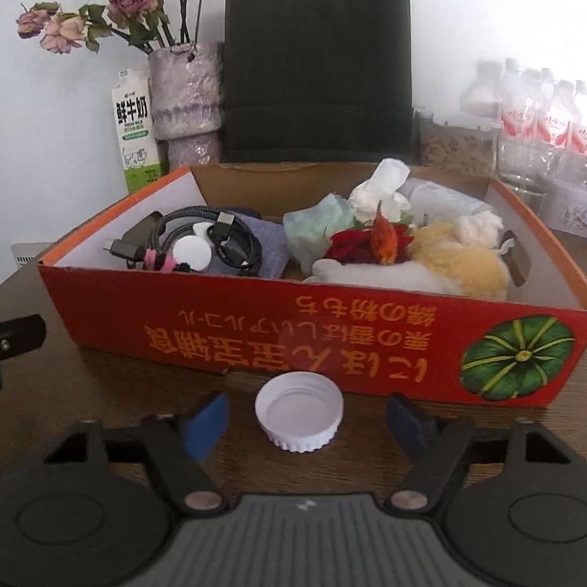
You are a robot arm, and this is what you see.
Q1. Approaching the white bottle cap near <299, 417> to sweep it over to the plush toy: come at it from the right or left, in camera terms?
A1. Left.

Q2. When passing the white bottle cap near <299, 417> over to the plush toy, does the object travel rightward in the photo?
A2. Yes.

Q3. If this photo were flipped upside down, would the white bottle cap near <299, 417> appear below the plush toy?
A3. No.

